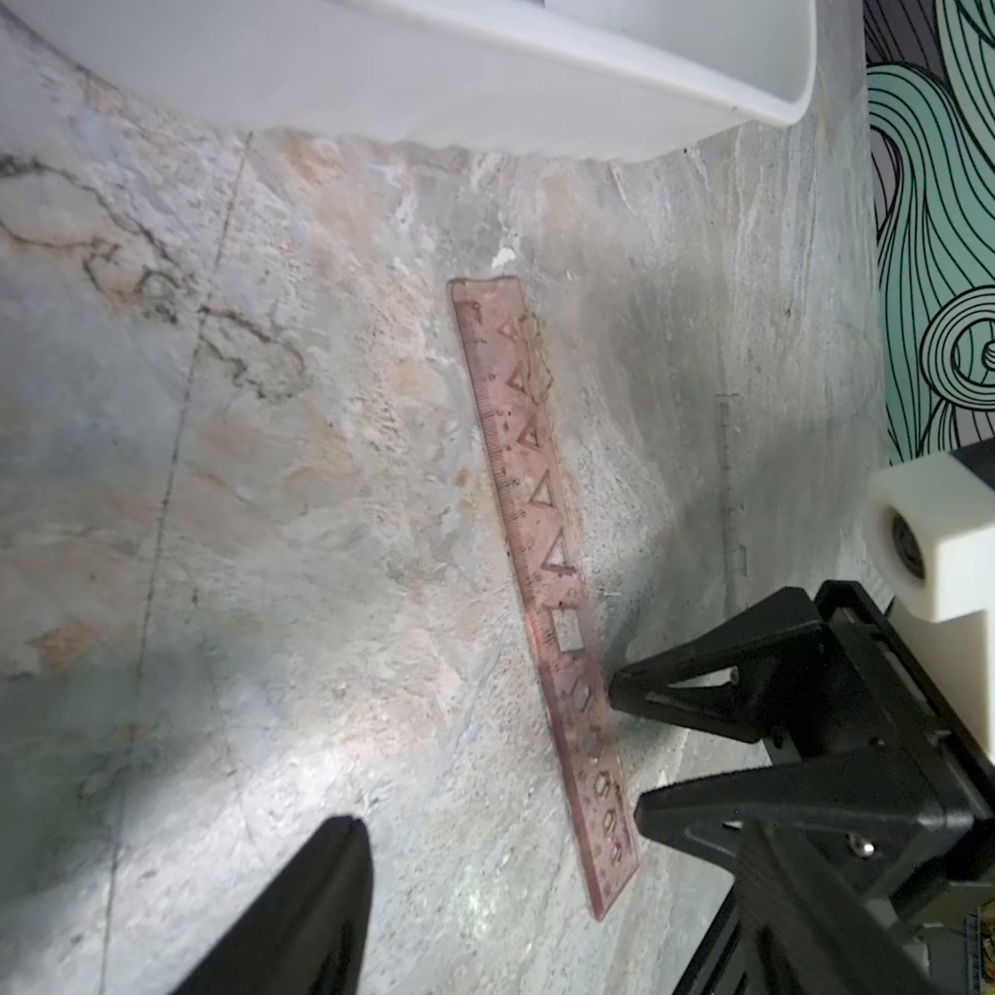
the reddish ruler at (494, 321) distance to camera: 6.8 inches
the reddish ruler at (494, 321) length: 8.4 inches
